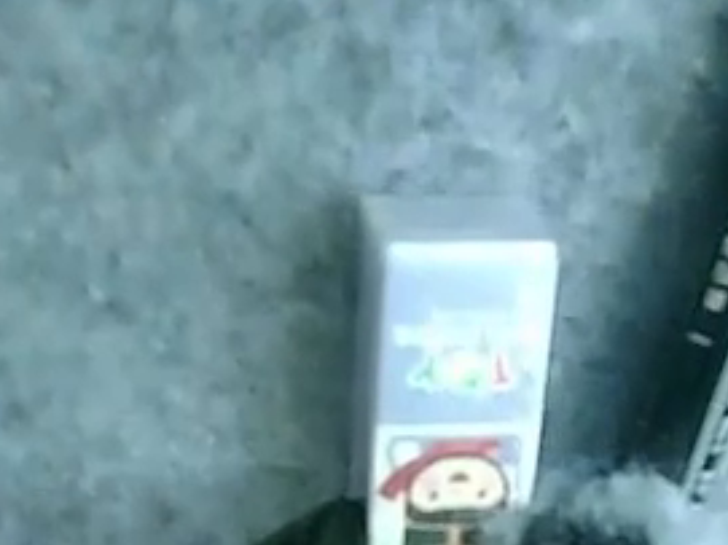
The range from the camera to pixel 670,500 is 125 mm.
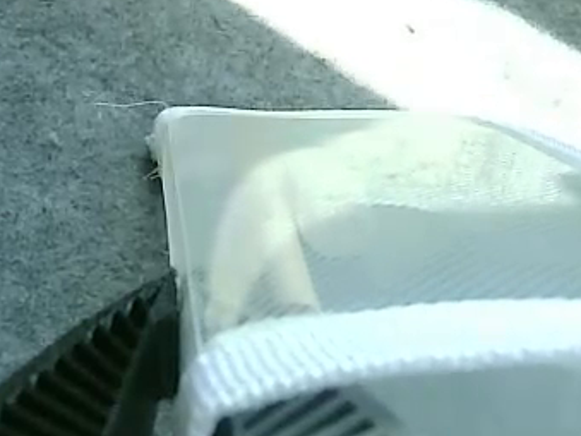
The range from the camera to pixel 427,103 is 312 mm.
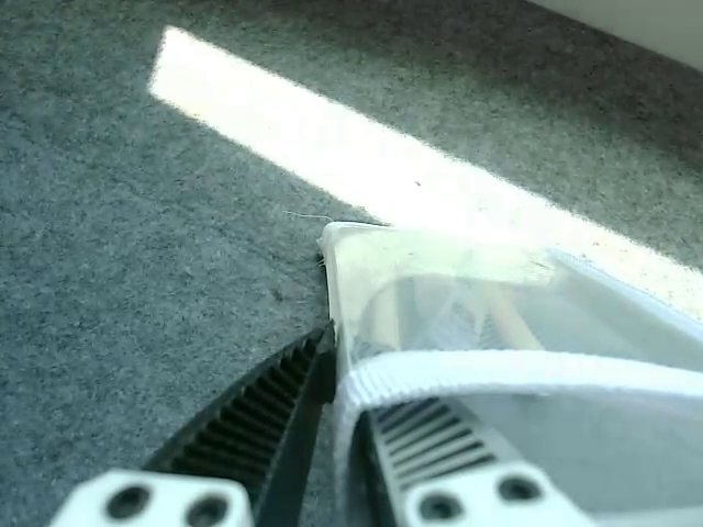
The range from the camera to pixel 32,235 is 287 mm.
